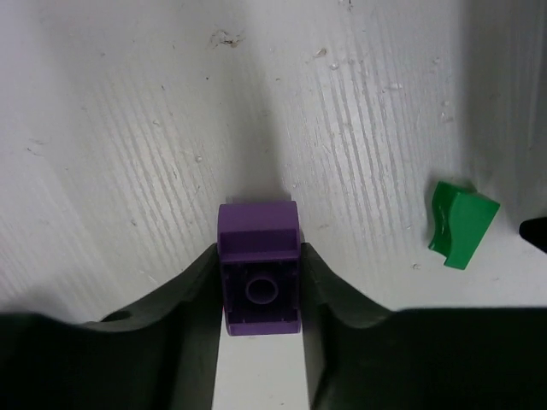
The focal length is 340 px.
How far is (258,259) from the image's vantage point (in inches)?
4.96

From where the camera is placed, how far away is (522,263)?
0.530 ft

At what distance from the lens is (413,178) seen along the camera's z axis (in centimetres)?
14.3

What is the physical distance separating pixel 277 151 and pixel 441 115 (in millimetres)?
67

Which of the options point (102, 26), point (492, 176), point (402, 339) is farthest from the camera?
point (492, 176)

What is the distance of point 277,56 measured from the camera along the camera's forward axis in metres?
0.123

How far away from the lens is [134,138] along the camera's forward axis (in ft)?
0.435

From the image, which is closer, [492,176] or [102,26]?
[102,26]

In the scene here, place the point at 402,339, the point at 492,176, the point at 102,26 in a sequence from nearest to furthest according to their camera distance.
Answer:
the point at 402,339, the point at 102,26, the point at 492,176

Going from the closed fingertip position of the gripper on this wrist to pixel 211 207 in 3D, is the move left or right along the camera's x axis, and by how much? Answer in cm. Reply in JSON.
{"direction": "left", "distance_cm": 2.2}

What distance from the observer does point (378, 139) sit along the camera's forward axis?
13.6 centimetres

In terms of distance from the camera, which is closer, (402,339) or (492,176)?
(402,339)

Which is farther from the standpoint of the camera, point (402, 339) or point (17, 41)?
point (17, 41)

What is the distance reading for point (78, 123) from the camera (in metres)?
0.130

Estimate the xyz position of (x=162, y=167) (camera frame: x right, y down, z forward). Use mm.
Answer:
(-46, -16, 137)

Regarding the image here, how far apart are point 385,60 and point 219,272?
100 mm

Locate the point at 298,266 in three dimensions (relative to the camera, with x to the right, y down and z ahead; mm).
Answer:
(9, 22, 130)

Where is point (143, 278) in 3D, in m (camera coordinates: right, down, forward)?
(-0.062, 0.033, 0.157)

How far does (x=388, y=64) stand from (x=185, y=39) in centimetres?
7.5

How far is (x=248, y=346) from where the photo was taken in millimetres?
175

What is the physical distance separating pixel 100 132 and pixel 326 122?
8.9 cm

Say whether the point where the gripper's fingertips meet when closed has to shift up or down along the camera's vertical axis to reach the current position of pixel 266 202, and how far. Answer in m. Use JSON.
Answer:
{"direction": "up", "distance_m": 0.022}

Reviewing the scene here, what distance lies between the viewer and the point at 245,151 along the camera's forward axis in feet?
0.447

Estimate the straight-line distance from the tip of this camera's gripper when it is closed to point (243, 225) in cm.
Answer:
2.3

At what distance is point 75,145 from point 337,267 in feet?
0.404

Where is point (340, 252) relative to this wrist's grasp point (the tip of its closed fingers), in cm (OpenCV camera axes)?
(3.5, 0.1, 0.6)
